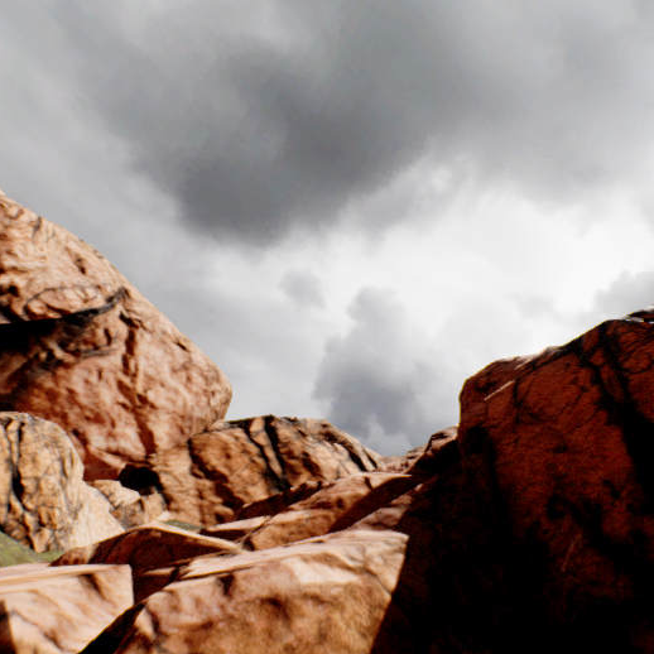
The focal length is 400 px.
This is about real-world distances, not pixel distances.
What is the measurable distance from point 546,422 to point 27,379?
105 feet

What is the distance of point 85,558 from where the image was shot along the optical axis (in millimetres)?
12950

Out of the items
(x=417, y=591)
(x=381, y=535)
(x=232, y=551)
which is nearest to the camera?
(x=417, y=591)

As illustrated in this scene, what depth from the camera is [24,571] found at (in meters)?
11.5

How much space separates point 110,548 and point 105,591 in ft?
12.1

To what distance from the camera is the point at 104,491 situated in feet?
81.9

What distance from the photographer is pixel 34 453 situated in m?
18.5

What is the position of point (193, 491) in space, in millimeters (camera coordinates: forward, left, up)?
(30574, 10000, -12380)

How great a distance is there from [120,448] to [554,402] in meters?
30.5

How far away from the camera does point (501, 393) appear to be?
48.9ft

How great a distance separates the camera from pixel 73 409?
2986cm

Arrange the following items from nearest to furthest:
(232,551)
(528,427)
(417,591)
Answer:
1. (417,591)
2. (232,551)
3. (528,427)

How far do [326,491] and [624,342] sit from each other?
36.6 ft

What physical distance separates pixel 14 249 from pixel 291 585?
30.0 metres

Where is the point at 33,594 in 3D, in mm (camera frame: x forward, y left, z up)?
(8206, 5875, -5347)

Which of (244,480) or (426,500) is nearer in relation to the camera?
(426,500)

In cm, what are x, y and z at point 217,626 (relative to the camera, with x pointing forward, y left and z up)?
(599, 160, -440)

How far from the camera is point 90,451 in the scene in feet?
97.9

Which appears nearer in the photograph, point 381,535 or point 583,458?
point 381,535

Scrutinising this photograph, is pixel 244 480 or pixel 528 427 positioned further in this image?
pixel 244 480

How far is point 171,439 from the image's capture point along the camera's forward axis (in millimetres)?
34430

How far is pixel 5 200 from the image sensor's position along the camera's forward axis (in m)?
28.8

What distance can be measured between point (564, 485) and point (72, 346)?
32.9 meters
